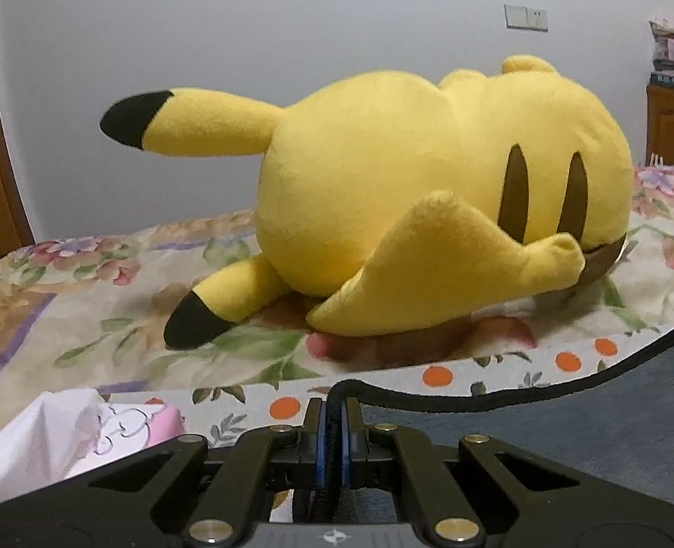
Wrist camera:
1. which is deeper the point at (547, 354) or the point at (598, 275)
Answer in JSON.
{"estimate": "point at (598, 275)"}
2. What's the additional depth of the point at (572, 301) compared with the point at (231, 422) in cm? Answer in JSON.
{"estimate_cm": 12.3}
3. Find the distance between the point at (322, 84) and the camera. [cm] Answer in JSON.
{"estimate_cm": 128.8}
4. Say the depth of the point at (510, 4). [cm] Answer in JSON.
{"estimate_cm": 116.4}
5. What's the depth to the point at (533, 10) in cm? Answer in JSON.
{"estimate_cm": 117.1}
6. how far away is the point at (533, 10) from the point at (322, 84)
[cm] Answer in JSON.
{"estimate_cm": 83.6}
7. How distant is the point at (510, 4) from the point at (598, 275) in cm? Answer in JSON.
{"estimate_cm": 131.8}
